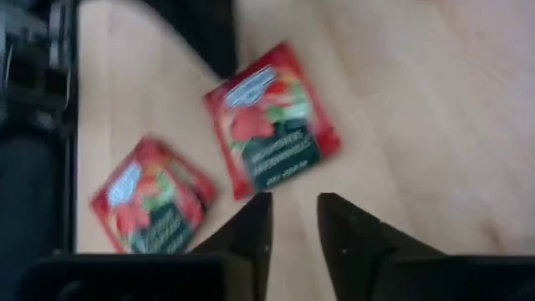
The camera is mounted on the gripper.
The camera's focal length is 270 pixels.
Input: To get the tool pointing straight at the red tea sachet at (277,136), which way do I go and by how much?
Output: 5 mm to the left, 10 mm up
Input: In gripper-forward terms, how far away is the red tea sachet at (277,136) from the tips?
(1) 50 mm
(2) 25 mm
Output: 1
